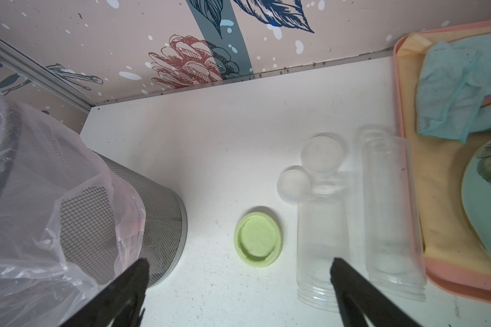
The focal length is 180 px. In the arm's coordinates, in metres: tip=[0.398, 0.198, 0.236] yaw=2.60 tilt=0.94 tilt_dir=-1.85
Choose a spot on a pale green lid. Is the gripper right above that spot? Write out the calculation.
Pale green lid: pixel (259, 236)
Going straight down, the gripper lands at: (286, 259)
Offset right in the picture ≈ -0.040 m
Offset up in the picture ≈ 0.031 m
Picture right, in the arm's axes = (cos(yaw), sin(yaw)) = (cos(2.60), sin(2.60)) = (-0.857, 0.516)
Picture up, in the arm's axes = (-sin(yaw), cos(yaw)) = (-0.516, -0.857)
Move = offset right · picture right + offset up · picture up = -0.040 · (-0.857, 0.516) + 0.031 · (-0.516, -0.857) = (0.018, -0.047) m
Goal = tip + move = (0.398, 0.198) + (0.018, -0.047) = (0.416, 0.151) m
Length of the move = √(0.018² + (-0.047)²) = 0.050 m
Lined up (within 0.02 m)? 0.050 ≥ 0.02, so no
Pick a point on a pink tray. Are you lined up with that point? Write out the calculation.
Pink tray: pixel (401, 113)
Going straight down, the gripper lands at: (286, 259)
Offset right in the picture ≈ 0.202 m
Offset up in the picture ≈ 0.200 m
Picture right, in the arm's axes = (cos(yaw), sin(yaw)) = (cos(2.60), sin(2.60)) = (-0.857, 0.516)
Picture up, in the arm's axes = (-sin(yaw), cos(yaw)) = (-0.516, -0.857)
Move = offset right · picture right + offset up · picture up = 0.202 · (-0.857, 0.516) + 0.200 · (-0.516, -0.857) = (-0.276, -0.067) m
Goal = tip + move = (0.398, 0.198) + (-0.276, -0.067) = (0.122, 0.131) m
Length of the move = √((-0.276)² + (-0.067)²) = 0.284 m
Lined up (within 0.02 m)? 0.284 ≥ 0.02, so no
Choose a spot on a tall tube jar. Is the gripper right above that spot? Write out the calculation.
Tall tube jar: pixel (390, 205)
Going straight down, the gripper lands at: (286, 259)
Offset right in the picture ≈ 0.154 m
Offset up in the picture ≈ 0.069 m
Picture right, in the arm's axes = (cos(yaw), sin(yaw)) = (cos(2.60), sin(2.60)) = (-0.857, 0.516)
Picture up, in the arm's axes = (-sin(yaw), cos(yaw)) = (-0.516, -0.857)
Move = offset right · picture right + offset up · picture up = 0.154 · (-0.857, 0.516) + 0.069 · (-0.516, -0.857) = (-0.168, 0.020) m
Goal = tip + move = (0.398, 0.198) + (-0.168, 0.020) = (0.230, 0.218) m
Length of the move = √((-0.168)² + 0.020²) = 0.169 m
Lined up (within 0.02 m)? 0.169 ≥ 0.02, so no
